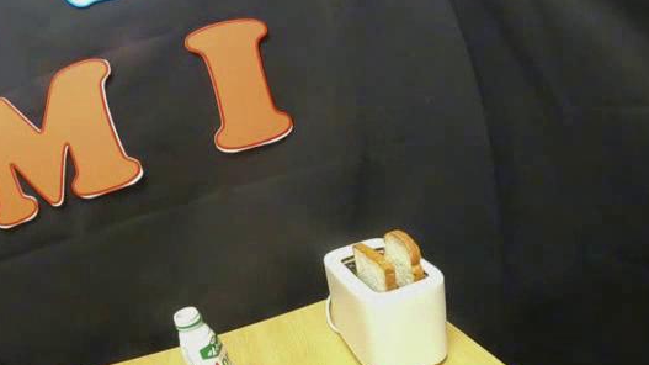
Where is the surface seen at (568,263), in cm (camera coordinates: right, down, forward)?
(55.3, 17.4, 75.0)

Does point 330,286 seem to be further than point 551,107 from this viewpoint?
No

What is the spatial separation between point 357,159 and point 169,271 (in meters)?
0.415

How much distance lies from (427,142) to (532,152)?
0.279 meters

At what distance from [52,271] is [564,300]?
1.088 metres

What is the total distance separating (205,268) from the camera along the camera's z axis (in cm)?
67.0

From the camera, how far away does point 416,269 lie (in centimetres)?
48.0

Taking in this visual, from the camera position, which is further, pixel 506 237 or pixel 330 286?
pixel 506 237

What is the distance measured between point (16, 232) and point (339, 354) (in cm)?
63.9

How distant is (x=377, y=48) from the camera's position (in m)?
0.721

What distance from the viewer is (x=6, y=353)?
0.565 m

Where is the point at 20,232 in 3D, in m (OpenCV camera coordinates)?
(-0.555, 0.082, 0.566)

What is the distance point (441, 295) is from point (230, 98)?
484 mm

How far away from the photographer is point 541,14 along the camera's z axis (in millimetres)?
667

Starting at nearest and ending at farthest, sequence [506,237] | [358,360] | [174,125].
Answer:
[358,360]
[174,125]
[506,237]

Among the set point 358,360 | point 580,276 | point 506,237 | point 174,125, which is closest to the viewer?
point 358,360

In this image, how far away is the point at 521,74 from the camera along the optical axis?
785 mm

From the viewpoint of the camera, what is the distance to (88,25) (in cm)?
57.1

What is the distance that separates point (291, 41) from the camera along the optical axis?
2.216 ft

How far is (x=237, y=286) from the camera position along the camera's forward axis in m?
0.690

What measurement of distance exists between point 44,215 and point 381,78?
0.682m

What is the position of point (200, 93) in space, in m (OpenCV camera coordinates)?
(-0.206, -0.179, 0.641)
